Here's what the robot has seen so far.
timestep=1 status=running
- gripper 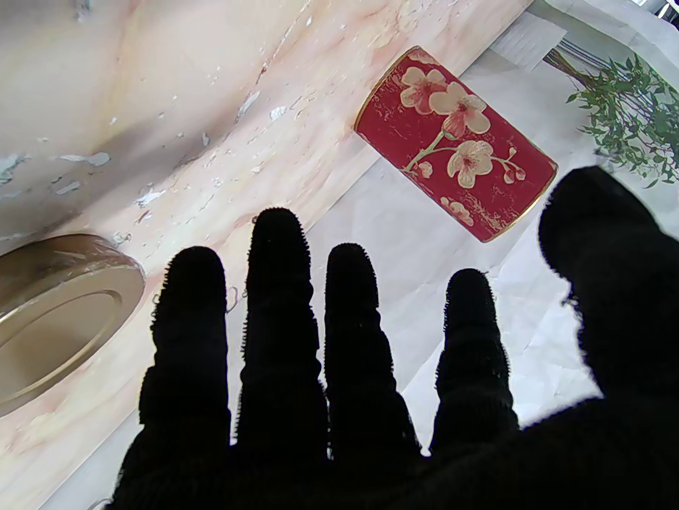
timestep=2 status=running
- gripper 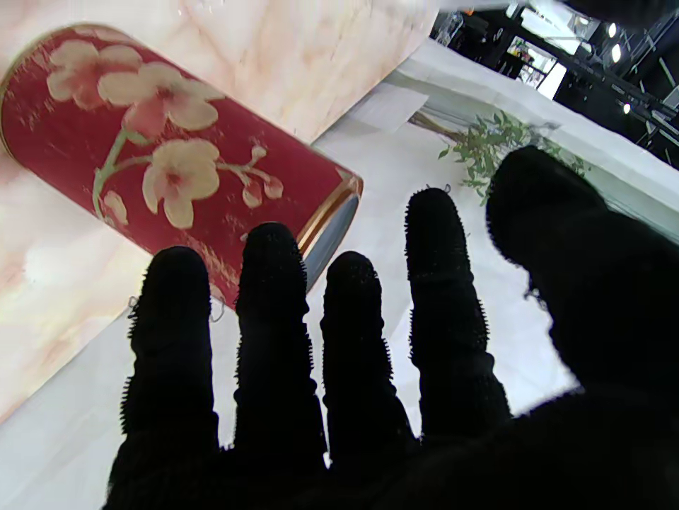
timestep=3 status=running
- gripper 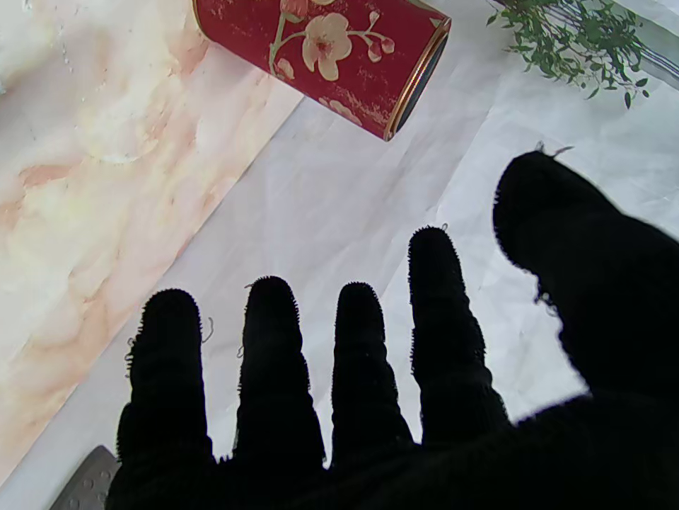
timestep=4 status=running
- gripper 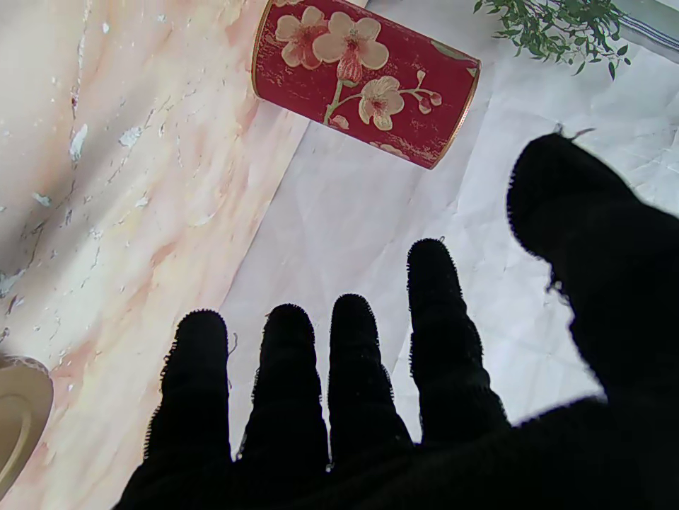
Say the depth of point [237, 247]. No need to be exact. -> 494 millimeters.
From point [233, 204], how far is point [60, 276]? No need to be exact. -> 238 millimeters.
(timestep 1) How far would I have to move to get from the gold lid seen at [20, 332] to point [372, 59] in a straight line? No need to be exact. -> 263 millimeters.
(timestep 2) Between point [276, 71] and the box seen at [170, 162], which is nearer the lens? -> The box seen at [170, 162].
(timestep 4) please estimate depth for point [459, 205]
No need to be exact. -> 586 millimeters.
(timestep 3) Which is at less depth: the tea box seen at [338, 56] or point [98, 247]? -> The tea box seen at [338, 56].
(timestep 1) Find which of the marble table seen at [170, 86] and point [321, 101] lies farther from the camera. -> Point [321, 101].
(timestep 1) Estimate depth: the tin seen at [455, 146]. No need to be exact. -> 328 millimeters.
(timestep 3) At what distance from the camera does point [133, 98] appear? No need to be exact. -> 280 millimeters.
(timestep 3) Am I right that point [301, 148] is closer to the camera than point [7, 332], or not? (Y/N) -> N.
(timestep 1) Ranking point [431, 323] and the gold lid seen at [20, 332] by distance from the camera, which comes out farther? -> Point [431, 323].
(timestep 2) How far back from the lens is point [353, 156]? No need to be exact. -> 687 millimeters.
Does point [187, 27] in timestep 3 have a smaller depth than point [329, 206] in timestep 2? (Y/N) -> N.
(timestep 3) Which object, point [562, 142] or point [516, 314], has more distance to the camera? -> Point [562, 142].
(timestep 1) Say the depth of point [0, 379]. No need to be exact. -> 146 millimeters.
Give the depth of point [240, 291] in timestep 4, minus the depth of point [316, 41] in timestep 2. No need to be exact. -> 78 millimeters.
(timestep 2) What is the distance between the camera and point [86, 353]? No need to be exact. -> 374 millimeters.
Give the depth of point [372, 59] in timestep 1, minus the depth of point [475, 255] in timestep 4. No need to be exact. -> -271 millimeters.
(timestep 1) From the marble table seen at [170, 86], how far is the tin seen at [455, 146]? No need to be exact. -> 251 millimeters.
